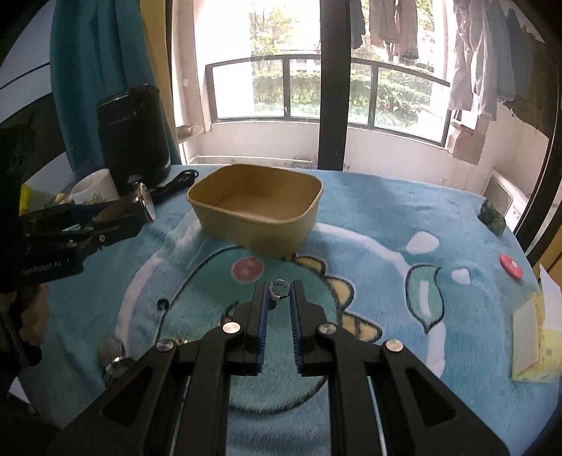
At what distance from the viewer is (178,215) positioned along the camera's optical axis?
0.316 meters

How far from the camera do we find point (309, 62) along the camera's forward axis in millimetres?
1346

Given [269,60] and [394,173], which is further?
[394,173]

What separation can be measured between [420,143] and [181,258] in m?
1.936

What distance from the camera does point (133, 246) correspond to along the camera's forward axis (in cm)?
26.3

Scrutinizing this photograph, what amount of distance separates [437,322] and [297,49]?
1.949 metres

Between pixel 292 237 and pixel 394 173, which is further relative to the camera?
pixel 394 173

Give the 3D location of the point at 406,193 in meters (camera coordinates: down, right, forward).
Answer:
(-0.069, 0.226, 0.330)

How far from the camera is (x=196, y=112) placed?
1.693 m

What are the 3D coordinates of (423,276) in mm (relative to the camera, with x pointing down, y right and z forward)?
(49, 163, 200)

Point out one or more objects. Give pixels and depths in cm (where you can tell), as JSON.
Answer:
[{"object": "pink disc", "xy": [509, 265]}, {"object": "green stone", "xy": [491, 216]}, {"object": "watch", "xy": [145, 201], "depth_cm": 15.9}, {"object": "box", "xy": [277, 231], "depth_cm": 21.1}, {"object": "small silver ring", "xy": [279, 289]}]

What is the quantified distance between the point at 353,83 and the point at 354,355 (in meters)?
1.908

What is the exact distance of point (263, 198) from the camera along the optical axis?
1.056 ft

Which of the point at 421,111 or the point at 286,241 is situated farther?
the point at 421,111

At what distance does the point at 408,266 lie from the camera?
21.4cm

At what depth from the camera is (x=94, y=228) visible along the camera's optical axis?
0.363 feet

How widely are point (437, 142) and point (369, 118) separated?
2.256 ft

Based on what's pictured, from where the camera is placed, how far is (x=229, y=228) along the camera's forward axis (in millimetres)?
238
